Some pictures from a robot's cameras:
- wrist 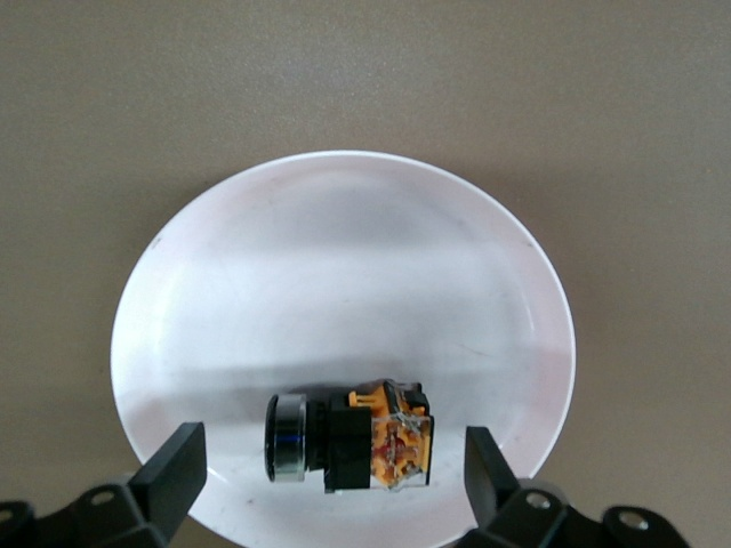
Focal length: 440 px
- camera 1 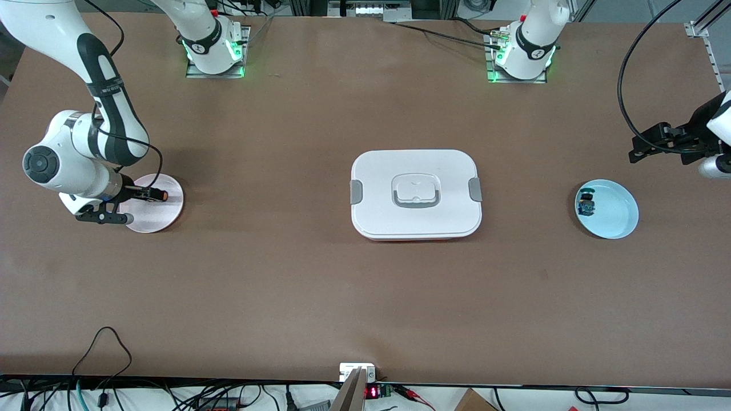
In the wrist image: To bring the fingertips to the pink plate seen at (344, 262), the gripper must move 0.1 cm to the right, 6.3 cm up and 2.5 cm forward.
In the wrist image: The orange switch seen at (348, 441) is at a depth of 17.2 cm.
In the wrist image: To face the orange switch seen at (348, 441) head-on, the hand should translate 0.3 cm to the right and 0.6 cm down.
